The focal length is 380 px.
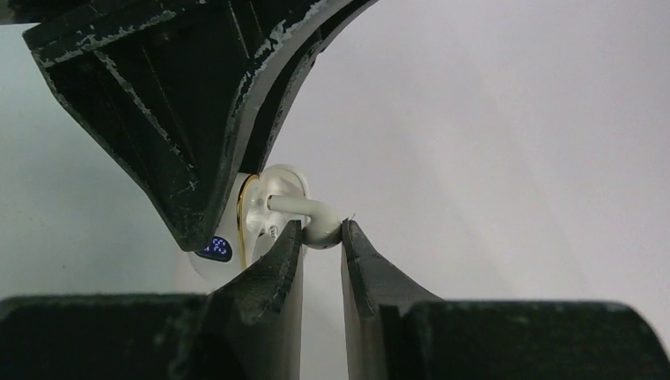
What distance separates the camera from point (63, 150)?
0.418m

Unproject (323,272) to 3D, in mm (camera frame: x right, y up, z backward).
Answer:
(-20, -144, -662)

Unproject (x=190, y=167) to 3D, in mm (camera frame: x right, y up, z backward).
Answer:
(-49, 8, -126)

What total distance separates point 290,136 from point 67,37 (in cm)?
60.1

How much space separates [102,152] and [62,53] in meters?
0.448

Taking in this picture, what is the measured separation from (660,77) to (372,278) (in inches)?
32.81

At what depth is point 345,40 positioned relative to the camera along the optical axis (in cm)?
71.5

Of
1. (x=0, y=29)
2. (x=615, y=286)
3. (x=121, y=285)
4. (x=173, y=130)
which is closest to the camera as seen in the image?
(x=173, y=130)

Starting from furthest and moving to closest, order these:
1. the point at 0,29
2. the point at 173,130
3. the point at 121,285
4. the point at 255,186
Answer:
the point at 121,285
the point at 0,29
the point at 255,186
the point at 173,130

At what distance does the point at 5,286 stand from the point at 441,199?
1.948 ft

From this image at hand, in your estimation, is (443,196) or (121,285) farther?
(443,196)

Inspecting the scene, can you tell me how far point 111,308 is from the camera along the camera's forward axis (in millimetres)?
34

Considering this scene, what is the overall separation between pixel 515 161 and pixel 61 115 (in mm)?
672

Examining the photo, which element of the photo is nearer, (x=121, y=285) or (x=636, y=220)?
(x=121, y=285)

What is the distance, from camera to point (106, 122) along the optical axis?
0.392 feet

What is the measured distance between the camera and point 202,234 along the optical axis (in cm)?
14.1

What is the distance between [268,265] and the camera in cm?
9.6

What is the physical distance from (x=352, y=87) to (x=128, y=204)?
426 mm

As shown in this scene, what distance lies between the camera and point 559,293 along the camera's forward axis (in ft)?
2.078

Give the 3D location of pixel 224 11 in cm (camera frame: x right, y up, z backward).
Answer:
(-2.8, 4.5, -9.4)

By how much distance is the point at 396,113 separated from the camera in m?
0.689

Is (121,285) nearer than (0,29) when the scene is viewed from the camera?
No

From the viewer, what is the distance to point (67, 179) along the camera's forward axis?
16.67 inches
